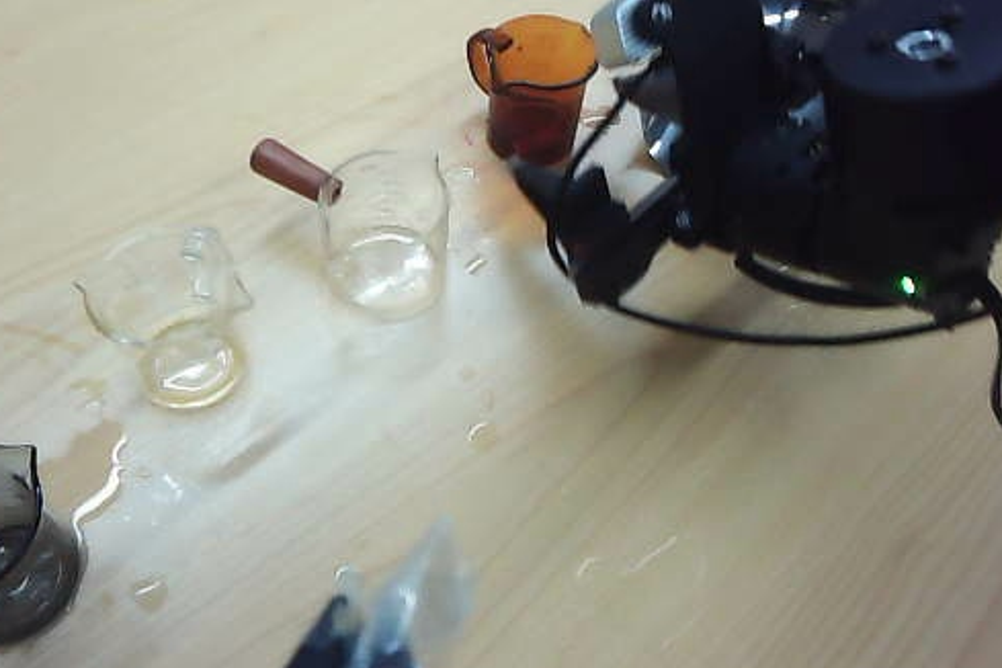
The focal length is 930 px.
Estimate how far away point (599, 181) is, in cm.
39.0
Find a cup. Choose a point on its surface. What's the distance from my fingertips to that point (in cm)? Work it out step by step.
Where the fingertips would meet: at (356, 635), depth ≈ 9.5 cm
Cup: at (533, 64), depth ≈ 47.9 cm
Forward = object depth − fingertip depth = 47.9 − 9.5 = 38.4 cm
Right of the fingertips ≈ 5.4 cm
Down from the fingertips ≈ -14.0 cm
Distance = √(forward² + right² + down²) = √(38.4² + 5.4² + (-14.0)²) = 41.2 cm
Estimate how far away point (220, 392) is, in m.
0.421
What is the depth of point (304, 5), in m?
0.593
